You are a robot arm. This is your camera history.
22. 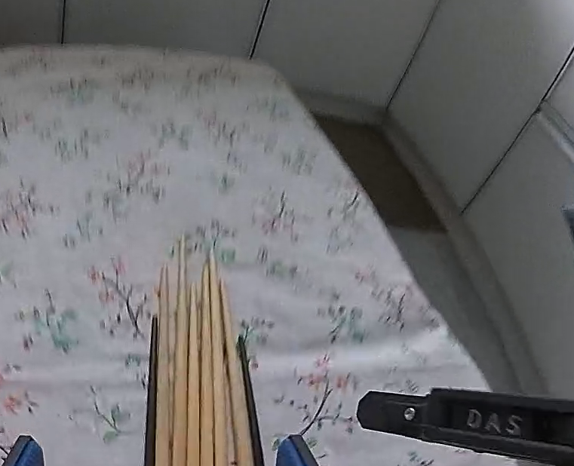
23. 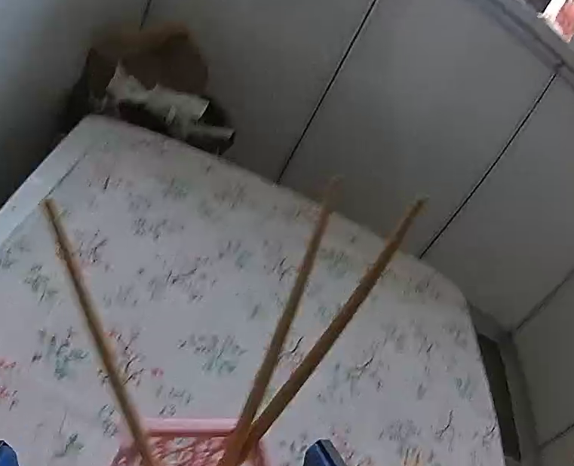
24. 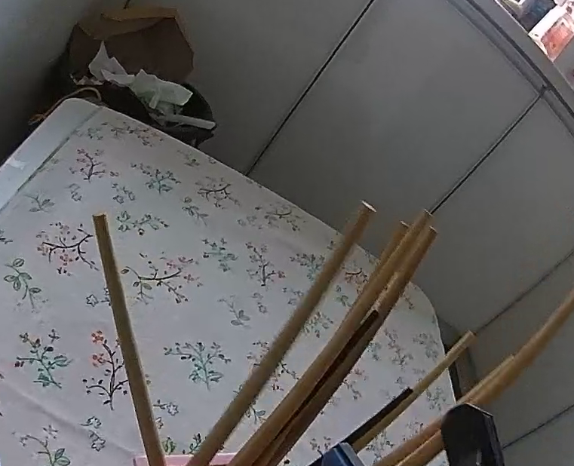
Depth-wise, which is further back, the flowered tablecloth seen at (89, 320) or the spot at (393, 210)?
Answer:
the spot at (393, 210)
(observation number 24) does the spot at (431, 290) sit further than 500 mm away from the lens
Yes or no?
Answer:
yes
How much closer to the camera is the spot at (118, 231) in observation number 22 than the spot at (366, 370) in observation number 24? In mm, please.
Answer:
170 mm
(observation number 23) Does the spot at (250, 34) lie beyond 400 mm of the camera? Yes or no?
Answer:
yes
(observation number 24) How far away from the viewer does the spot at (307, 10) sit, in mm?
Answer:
830 mm
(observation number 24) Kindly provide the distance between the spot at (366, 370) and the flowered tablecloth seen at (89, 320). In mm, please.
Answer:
295 mm
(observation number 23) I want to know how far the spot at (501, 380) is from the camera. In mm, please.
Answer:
1172 mm
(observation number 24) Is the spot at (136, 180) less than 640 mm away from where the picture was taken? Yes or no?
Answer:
yes
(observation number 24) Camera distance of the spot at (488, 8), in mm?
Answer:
789 mm
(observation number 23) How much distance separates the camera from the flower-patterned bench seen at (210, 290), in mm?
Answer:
414 mm
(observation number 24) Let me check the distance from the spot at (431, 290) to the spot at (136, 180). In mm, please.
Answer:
946 mm
